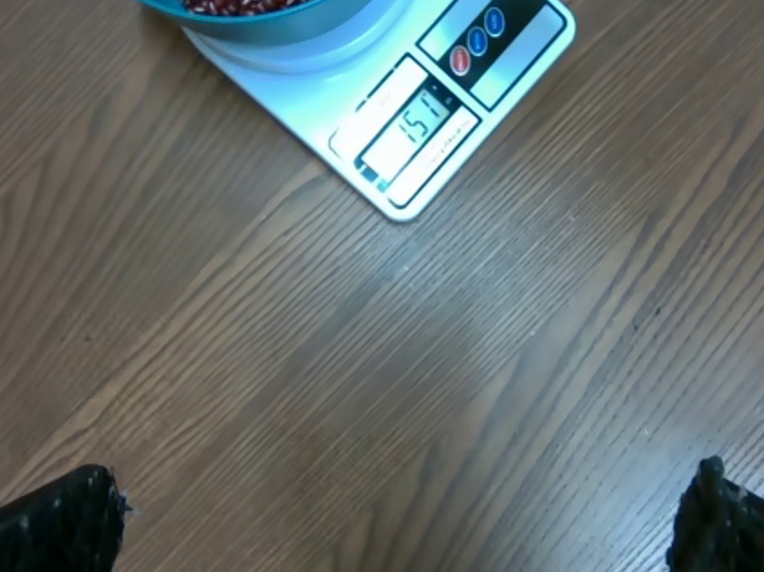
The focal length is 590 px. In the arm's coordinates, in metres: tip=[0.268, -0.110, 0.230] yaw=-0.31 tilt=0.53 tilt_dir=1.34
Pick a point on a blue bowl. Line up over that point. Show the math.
Blue bowl: pixel (335, 2)
Spot straight below the gripper: (425, 380)
Offset right in the picture ≈ -0.039 m
Offset up in the picture ≈ 0.172 m
Picture right, in the arm's axes = (cos(yaw), sin(yaw)) = (cos(-0.31), sin(-0.31)) = (0.952, -0.305)
Picture up, in the arm's axes = (-sin(yaw), cos(yaw)) = (0.305, 0.952)
Move = offset right × picture right + offset up × picture up = -0.039 × (0.952, -0.305) + 0.172 × (0.305, 0.952) = (0.015, 0.176) m
Goal = tip + move = (0.268, -0.110) + (0.015, 0.176) = (0.283, 0.066) m
Length of the move = √(0.015² + 0.176²) = 0.177 m
Lined up before moving (within 0.02 m)? 0.177 ≥ 0.02, so no
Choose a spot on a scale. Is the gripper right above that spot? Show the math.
Scale: pixel (394, 91)
Spot straight below the gripper: (425, 380)
Offset right in the picture ≈ -0.017 m
Offset up in the picture ≈ 0.158 m
Picture right, in the arm's axes = (cos(yaw), sin(yaw)) = (cos(-0.31), sin(-0.31)) = (0.952, -0.305)
Picture up, in the arm's axes = (-sin(yaw), cos(yaw)) = (0.305, 0.952)
Move = offset right × picture right + offset up × picture up = -0.017 × (0.952, -0.305) + 0.158 × (0.305, 0.952) = (0.032, 0.156) m
Goal = tip + move = (0.268, -0.110) + (0.032, 0.156) = (0.300, 0.046) m
Length of the move = √(0.032² + 0.156²) = 0.159 m
Lined up (within 0.02 m)? 0.159 ≥ 0.02, so no
